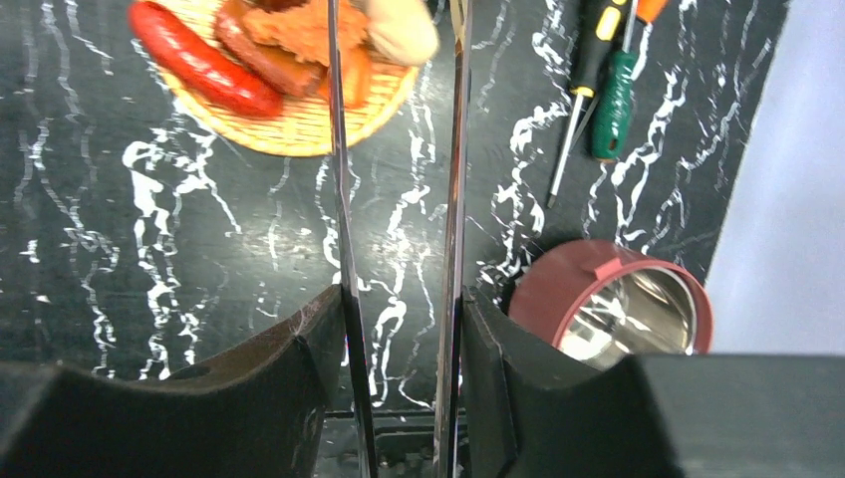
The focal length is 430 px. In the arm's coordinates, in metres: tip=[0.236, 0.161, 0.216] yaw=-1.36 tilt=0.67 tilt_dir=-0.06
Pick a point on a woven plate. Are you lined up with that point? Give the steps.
Woven plate: at (294, 134)
Spot straight below the gripper: (355, 208)
Gap right in the picture ≈ -0.042 m
Gap up in the picture ≈ 0.057 m
Picture right, in the arm's axes = (cos(yaw), sin(yaw)) = (cos(-1.36), sin(-1.36)) = (0.209, -0.978)
Picture up, in the arm's axes = (-sin(yaw), cos(yaw)) = (0.978, 0.209)
Move = gap right · picture right + gap up · picture up = -0.042 · (0.209, -0.978) + 0.057 · (0.978, 0.209) = (0.047, 0.053) m
Goal = tip + move = (0.236, 0.161) + (0.047, 0.053) = (0.283, 0.214) m
Distance to move = √(0.047² + 0.053²) = 0.071 m
Lined up (within 0.02 m)? 0.071 ≥ 0.02, so no
